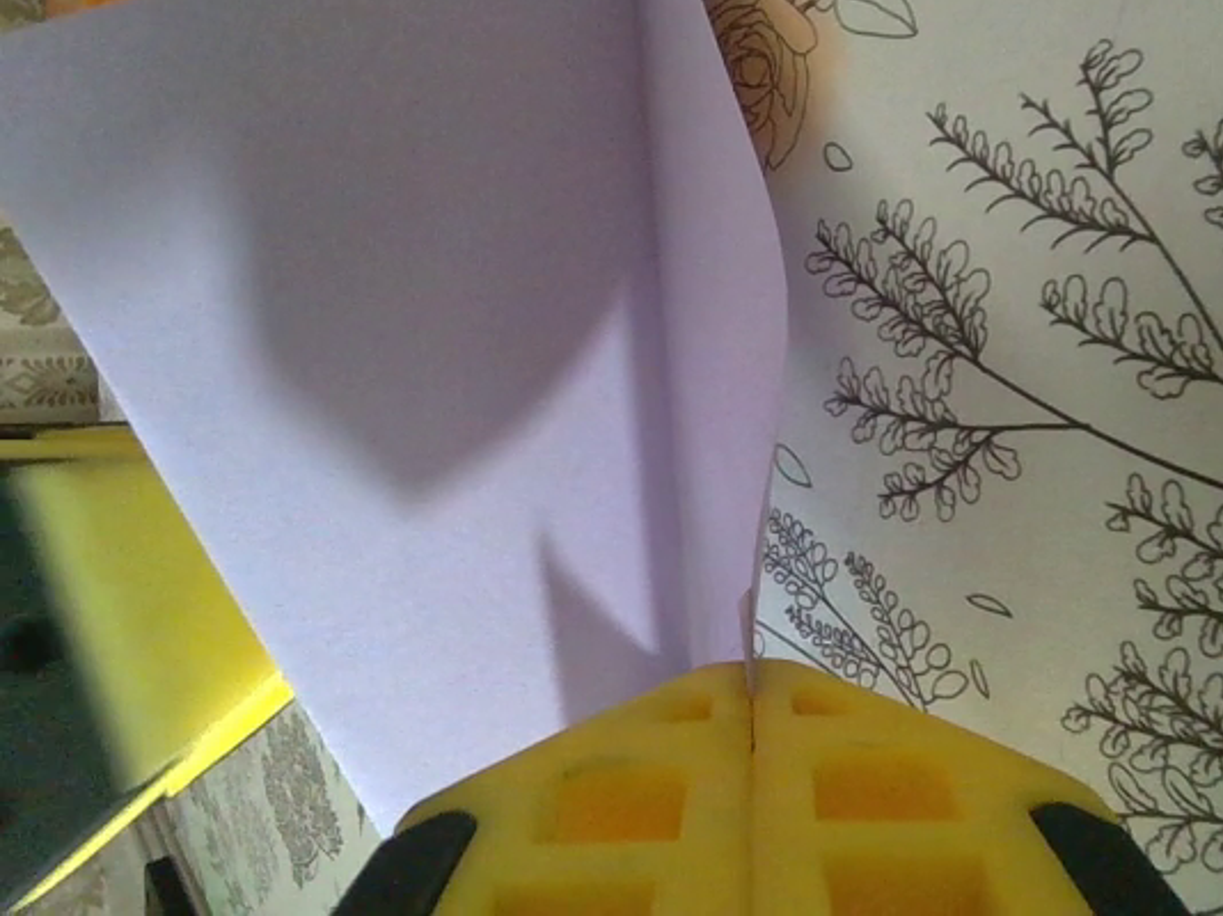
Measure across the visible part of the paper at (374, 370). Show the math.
Real span: about 7.0 cm
Endpoints: (150, 448), (773, 232)
Span in pixels = sqrt((773 - 150)^2 + (448 - 232)^2) = 659 px
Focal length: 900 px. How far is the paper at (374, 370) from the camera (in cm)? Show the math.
Distance from the camera = focal length * real span / span in pixels = 900 * 7.0 / 659 = 9.6 cm
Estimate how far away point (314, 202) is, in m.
0.092
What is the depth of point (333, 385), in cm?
9.5
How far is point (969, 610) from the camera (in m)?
0.092
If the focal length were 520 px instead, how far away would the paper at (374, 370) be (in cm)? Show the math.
Distance from the camera = focal length * real span / span in pixels = 520 * 7.0 / 659 = 5.5 cm
